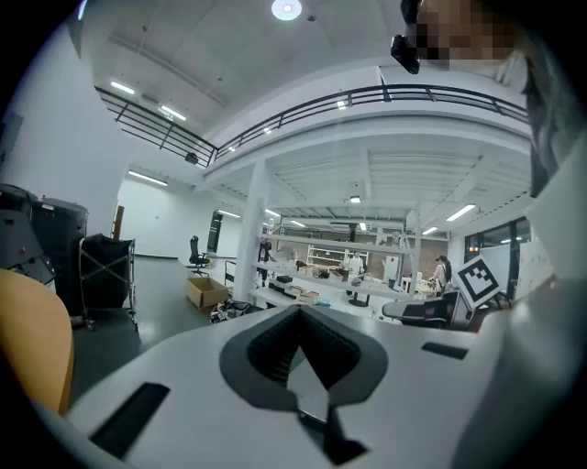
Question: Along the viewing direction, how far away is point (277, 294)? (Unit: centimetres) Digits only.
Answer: 193.4

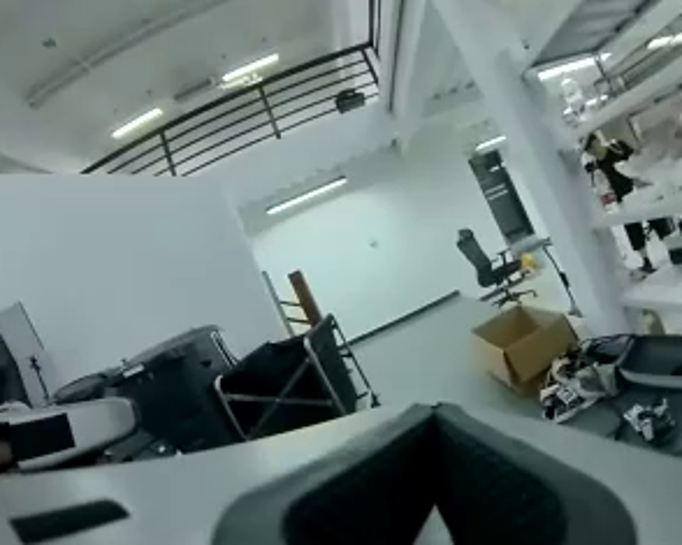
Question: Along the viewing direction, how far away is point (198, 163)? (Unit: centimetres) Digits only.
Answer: 445.6

